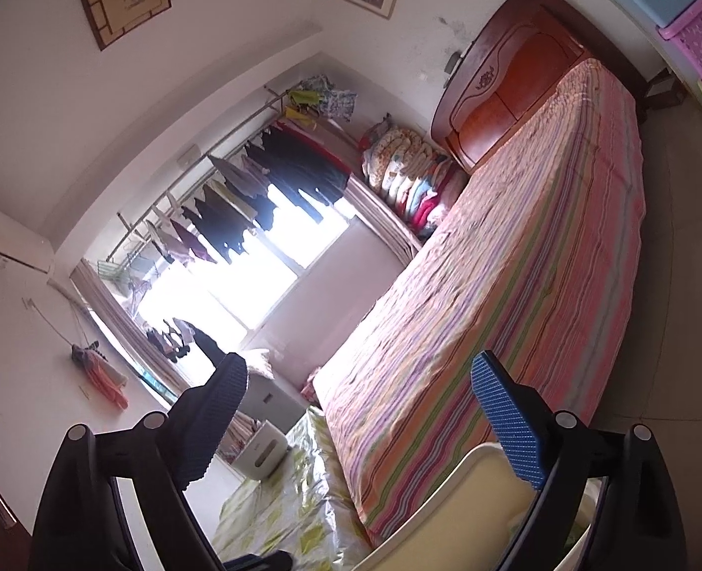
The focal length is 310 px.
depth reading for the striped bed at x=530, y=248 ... 0.52 meters.
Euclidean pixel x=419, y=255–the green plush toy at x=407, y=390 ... Green plush toy not visible.
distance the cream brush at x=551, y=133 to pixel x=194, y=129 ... Can't see any cream brush.
